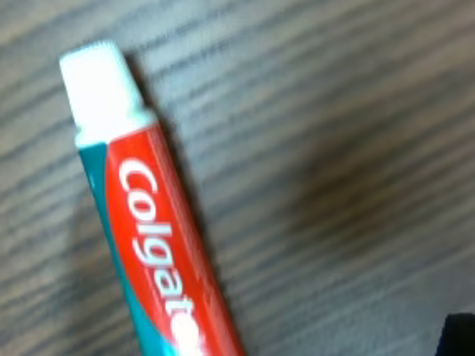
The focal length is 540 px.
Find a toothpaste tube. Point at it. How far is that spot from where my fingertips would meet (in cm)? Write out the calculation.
Where the fingertips would meet: pixel (172, 345), depth ≈ 9.5 cm
Toothpaste tube: pixel (154, 265), depth ≈ 13.0 cm
Forward = object depth − fingertip depth = 13.0 − 9.5 = 3.5 cm
Right of the fingertips ≈ -0.4 cm
Down from the fingertips ≈ -0.7 cm
Distance = √(forward² + right² + down²) = √(3.5² + (-0.4)² + (-0.7)²) = 3.6 cm
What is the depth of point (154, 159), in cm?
13.0
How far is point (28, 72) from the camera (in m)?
0.15
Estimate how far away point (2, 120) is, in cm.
15.2
